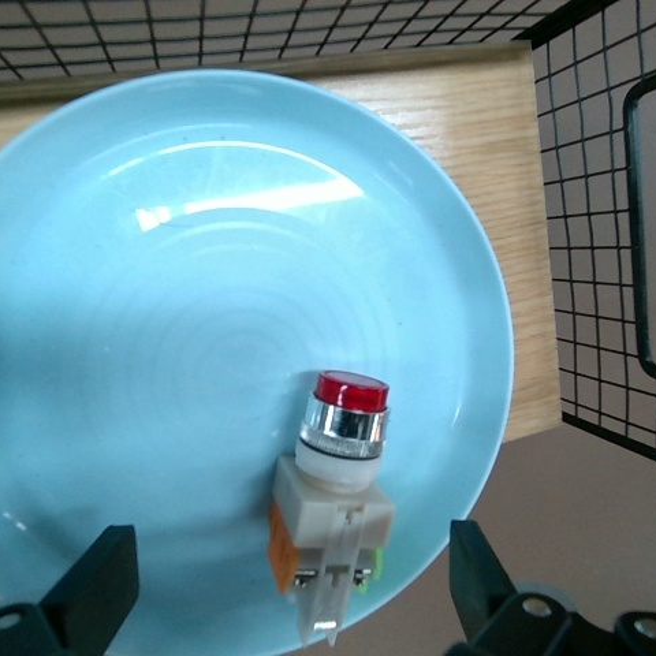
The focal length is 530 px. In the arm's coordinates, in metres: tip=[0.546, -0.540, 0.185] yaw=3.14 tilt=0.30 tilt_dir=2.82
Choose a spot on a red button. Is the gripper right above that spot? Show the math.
Red button: at (338, 494)
Where the gripper would land: (296, 534)
Error right in the picture ≈ 0.014 m
Error up in the picture ≈ 0.011 m
Picture right, in the arm's axes = (cos(yaw), sin(yaw)) = (cos(3.14), sin(3.14)) = (-1.000, 0.002)
Picture up, in the arm's axes = (-sin(yaw), cos(yaw)) = (-0.002, -1.000)
Move = error right × picture right + error up × picture up = 0.014 × (-1.000, 0.002) + 0.011 × (-0.002, -1.000) = (-0.014, -0.011) m
New position = tip + move = (0.546, -0.540) + (-0.014, -0.011) = (0.532, -0.551) m
Length of the move = √((-0.014)² + (-0.011)²) = 0.018 m
Lined up (within 0.02 m)? 0.018 < 0.02, so yes
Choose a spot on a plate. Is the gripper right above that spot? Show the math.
Plate: at (161, 342)
Where the gripper would land: (296, 534)
Error right in the picture ≈ -0.036 m
Error up in the picture ≈ 0.059 m
Picture right, in the arm's axes = (cos(yaw), sin(yaw)) = (cos(3.14), sin(3.14)) = (-1.000, 0.002)
Picture up, in the arm's axes = (-sin(yaw), cos(yaw)) = (-0.002, -1.000)
Move = error right × picture right + error up × picture up = -0.036 × (-1.000, 0.002) + 0.059 × (-0.002, -1.000) = (0.036, -0.059) m
New position = tip + move = (0.546, -0.540) + (0.036, -0.059) = (0.582, -0.599) m
Length of the move = √(0.036² + (-0.059)²) = 0.069 m
Lined up (within 0.02 m)? 0.069 ≥ 0.02, so no
